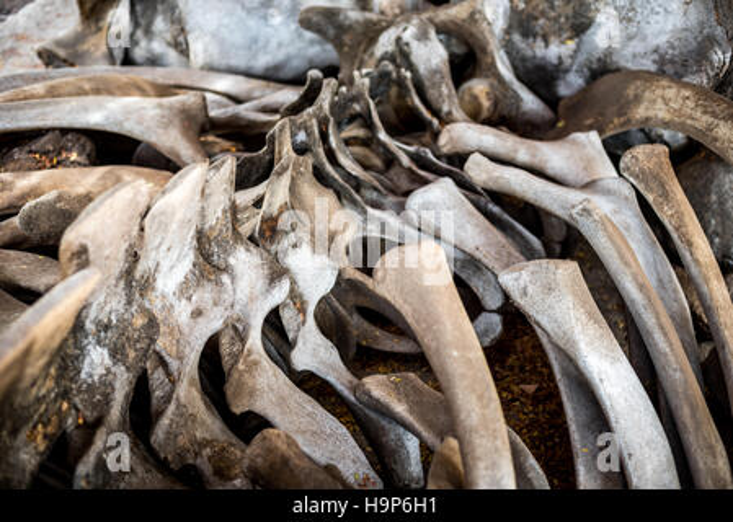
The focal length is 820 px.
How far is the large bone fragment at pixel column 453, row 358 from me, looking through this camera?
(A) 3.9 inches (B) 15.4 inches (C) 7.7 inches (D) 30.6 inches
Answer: D
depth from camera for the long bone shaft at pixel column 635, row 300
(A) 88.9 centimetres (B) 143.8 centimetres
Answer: A
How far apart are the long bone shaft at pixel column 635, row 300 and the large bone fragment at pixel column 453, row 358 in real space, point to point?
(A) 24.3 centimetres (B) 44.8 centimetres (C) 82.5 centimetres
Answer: A
